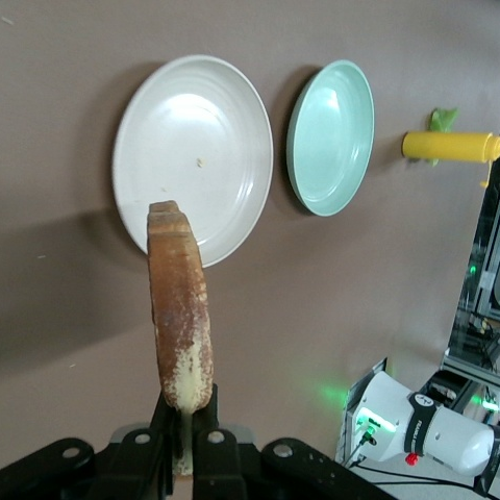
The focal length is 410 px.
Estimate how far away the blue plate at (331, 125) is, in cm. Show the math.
Real size ≈ 19.7 cm
Edges: (330, 65), (330, 215)
Size in pixels = 215 - 65 = 150 px
Depth = focal length × real size / size in pixels = 410 × 19.7 / 150 = 53.8 cm
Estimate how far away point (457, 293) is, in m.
1.383
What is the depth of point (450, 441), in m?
0.805
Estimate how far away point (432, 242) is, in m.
1.031
